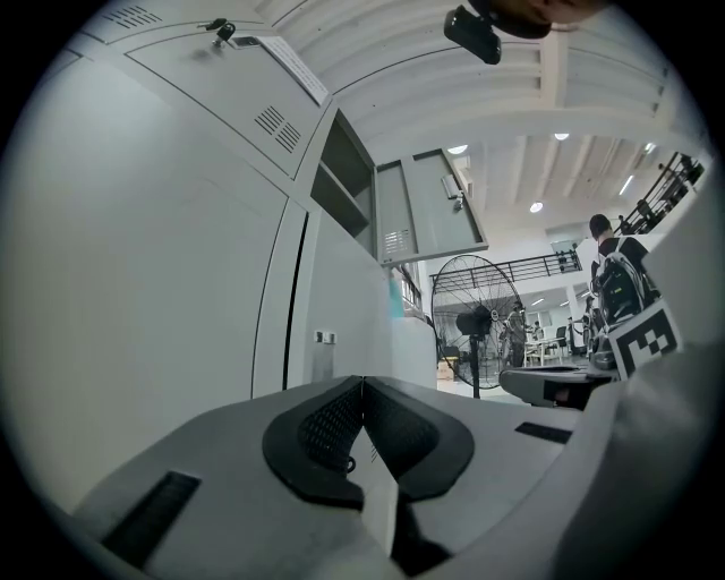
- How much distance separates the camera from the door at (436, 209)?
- 39.0 centimetres.
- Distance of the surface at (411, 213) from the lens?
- 42.1 centimetres.
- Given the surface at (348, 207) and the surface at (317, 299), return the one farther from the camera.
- The surface at (348, 207).
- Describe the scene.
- A gripper with black, textured fingers is close to a bank of pale metal lockers, one of which has its door open. Behind it is a bright indoor space with a large fan, a railed upper level and a few people. The ceiling is white with several lights on.
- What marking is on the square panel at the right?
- It has a blocky black-and-white pattern, like a fiducial marker.
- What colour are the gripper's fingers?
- Black
